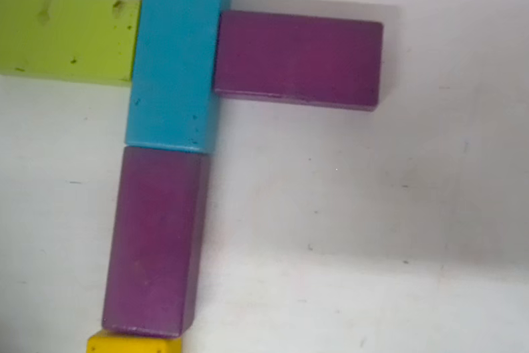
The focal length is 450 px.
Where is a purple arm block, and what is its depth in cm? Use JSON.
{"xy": [286, 57], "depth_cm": 16.0}
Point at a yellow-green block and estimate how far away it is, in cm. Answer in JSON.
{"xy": [45, 35], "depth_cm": 16.4}
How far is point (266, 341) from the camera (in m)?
0.165
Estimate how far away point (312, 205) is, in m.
0.169
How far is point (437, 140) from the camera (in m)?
0.169
